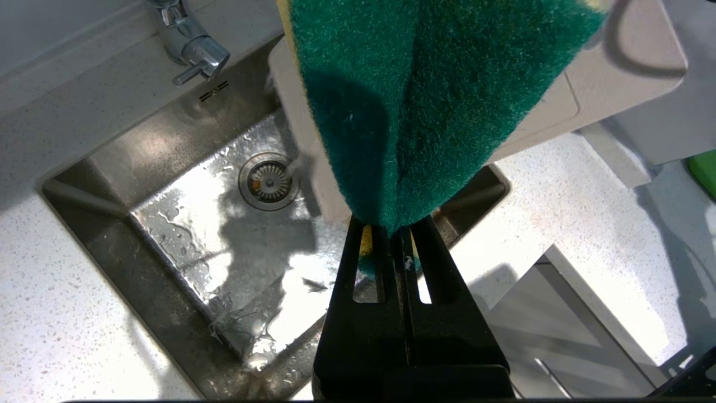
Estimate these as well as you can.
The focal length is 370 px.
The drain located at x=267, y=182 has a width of 104mm.
